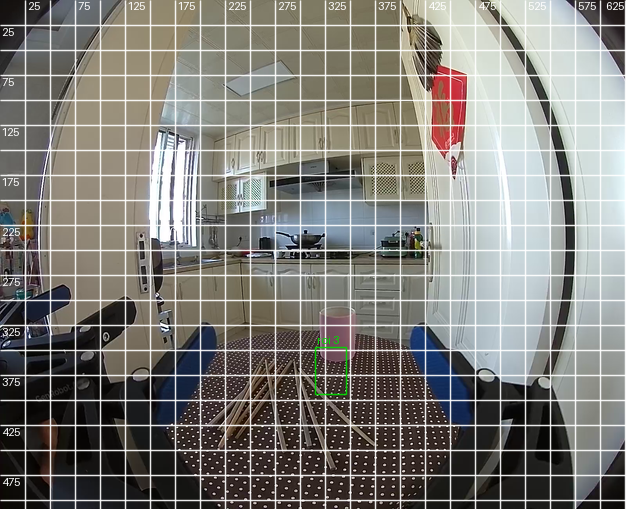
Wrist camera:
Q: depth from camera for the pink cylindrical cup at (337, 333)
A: 48.7 cm
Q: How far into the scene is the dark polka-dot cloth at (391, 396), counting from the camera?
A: 34.8 cm
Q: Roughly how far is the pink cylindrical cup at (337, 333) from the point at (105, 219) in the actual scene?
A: 55.0 cm
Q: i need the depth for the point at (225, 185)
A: 278.9 cm
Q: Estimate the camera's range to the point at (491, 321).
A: 39.4 cm
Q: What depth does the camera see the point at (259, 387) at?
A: 39.3 cm
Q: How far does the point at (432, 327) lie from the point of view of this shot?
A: 88.2 cm
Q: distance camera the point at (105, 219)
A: 35.8 cm
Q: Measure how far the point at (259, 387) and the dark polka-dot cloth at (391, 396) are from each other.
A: 23.7 cm
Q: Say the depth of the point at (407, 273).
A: 185.6 cm
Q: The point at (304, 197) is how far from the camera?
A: 267.2 cm
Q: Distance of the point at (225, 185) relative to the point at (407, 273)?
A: 231.5 cm
